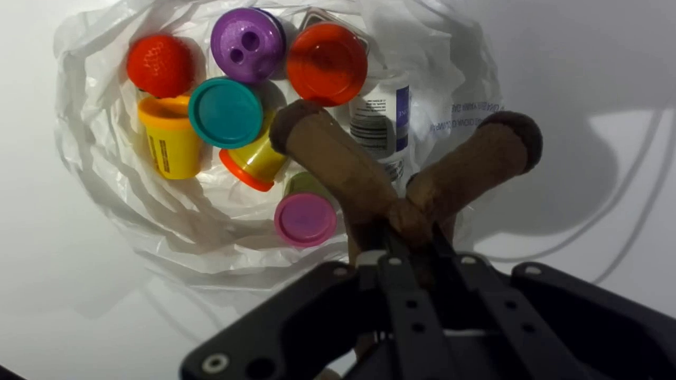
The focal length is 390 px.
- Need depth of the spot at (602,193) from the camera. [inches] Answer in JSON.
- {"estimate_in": 15.2}
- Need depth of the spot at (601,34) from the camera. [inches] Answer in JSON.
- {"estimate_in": 12.3}
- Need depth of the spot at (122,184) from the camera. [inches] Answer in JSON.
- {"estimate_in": 11.4}
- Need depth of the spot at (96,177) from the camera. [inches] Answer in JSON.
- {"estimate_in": 11.2}
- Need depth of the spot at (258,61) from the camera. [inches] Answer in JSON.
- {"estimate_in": 9.8}
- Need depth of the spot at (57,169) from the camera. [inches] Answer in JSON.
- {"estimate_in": 13.5}
